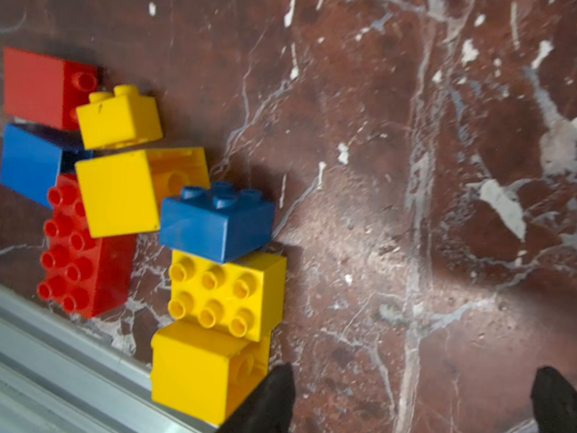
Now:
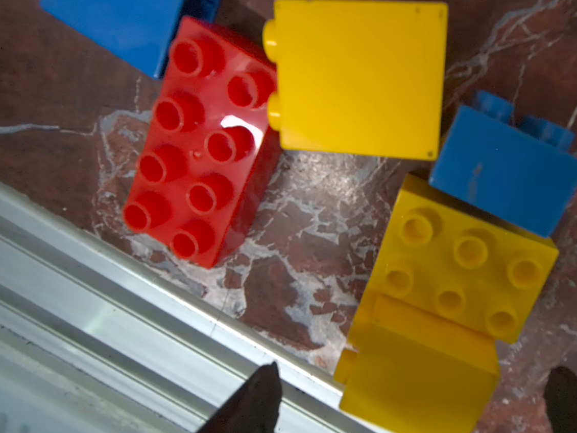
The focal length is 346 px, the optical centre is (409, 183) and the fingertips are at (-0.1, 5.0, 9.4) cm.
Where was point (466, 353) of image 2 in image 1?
[212, 348]
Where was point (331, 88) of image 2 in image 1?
[106, 201]
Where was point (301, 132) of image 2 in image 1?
[98, 227]
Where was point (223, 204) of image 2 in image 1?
[89, 275]
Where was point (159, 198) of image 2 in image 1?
[61, 278]
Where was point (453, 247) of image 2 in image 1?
[199, 281]
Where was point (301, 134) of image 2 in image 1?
[98, 228]
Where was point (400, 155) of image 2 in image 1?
[145, 230]
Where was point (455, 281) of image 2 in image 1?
[206, 303]
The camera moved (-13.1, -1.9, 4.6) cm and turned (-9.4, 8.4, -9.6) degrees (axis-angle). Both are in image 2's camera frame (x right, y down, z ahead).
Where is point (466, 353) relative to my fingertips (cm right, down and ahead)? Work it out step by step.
Match in image 1: (212, 348)
Lens distortion: small
Corrected for the turn = (212, 348) rotated by (9.4, -8.4, 9.6) degrees = (130, 256)
Parallax in x = 130 − 466 = -336 px
Pixels from centre = 130 − 409 = -279 px
Depth = (focal length × move right − pixels from centre × move ahead) ÷ parallax = (346 × (-13.1) − (-279) × 4.6) ÷ (-336) = (-4532.6 − (-1283.4)) ÷ (-336) = -3249.2 ÷ (-336) = 9.7 cm
Right of the camera ≈ 1.6 cm
Down from the camera ≈ 4.4 cm
From the fingertips = (right, down, depth) − fingertips = (1.6, 4.4, 9.7) − (-0.1, 5.0, 9.4) = (1.7, -0.6, 0.3) cm
Between the fingers? yes
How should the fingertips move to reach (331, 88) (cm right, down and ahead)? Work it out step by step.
Match in image 1: (106, 201)
Lens distortion: small
Corrected for the turn = (106, 201) rotated by (9.4, -8.4, 9.6) degrees = (2, 77)
Parallax in x = 2 − 331 = -329 px
Pixels from centre = 2 − 409 = -407 px
Depth = (focal length × move right − pixels from centre × move ahead) ÷ parallax = (346 × (-13.1) − (-407) × 4.6) ÷ (-329) = (-4532.6 − (-1872.2)) ÷ (-329) = -2660.4 ÷ (-329) = 8.1 cm
Right of the camera = (x − centre x) × depth ÷ focal length = (331 − 409) × 8.1 ÷ 346 = -1.8 cm
Down from the camera = (y − centre y) × depth ÷ focal length = (88 − 183) × 8.1 ÷ 346 = -2.2 cm
From the fingertips = (right, down, depth) − fingertips = (-1.8, -2.2, 8.1) − (-0.1, 5.0, 9.4) = (-1.7, -7.2, -1.3) cm
Between the fingers? no
